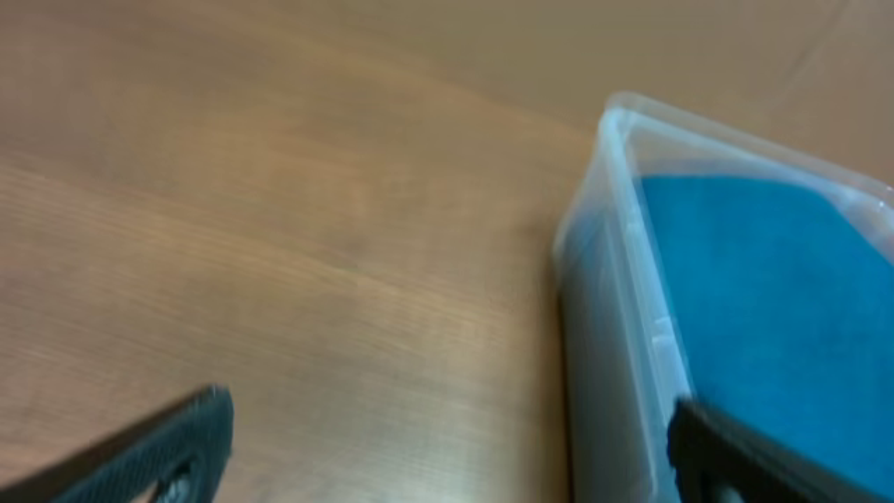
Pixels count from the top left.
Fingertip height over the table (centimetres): 18.4
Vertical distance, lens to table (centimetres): 27.3
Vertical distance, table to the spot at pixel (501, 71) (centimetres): 2.5
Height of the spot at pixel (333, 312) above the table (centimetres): 0.0
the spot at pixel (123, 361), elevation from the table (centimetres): 0.0
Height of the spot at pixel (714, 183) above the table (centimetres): 12.8
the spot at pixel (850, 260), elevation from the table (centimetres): 13.7
